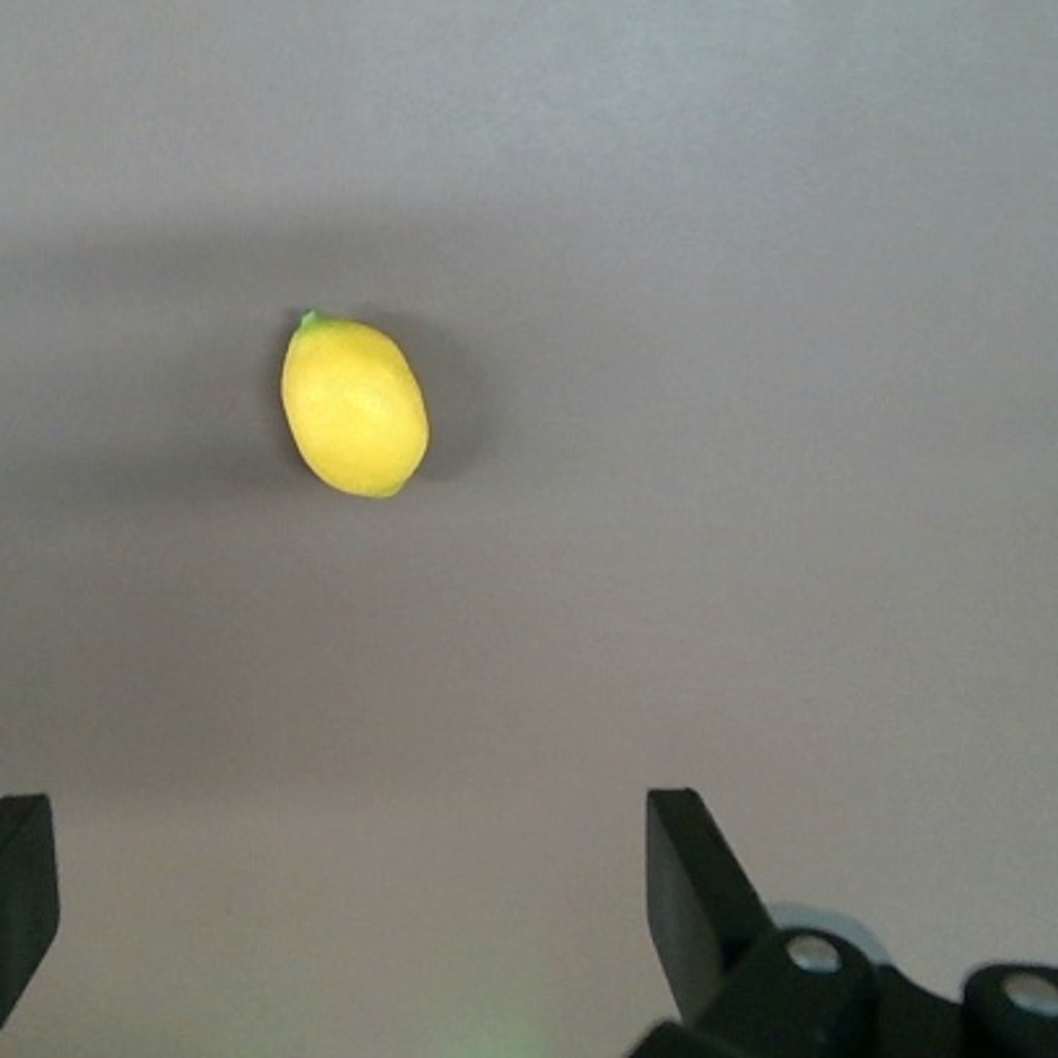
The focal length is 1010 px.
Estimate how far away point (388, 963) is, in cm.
59.7
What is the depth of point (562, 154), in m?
0.455
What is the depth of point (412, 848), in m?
0.572
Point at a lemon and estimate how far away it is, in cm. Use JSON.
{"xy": [352, 396], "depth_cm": 44.3}
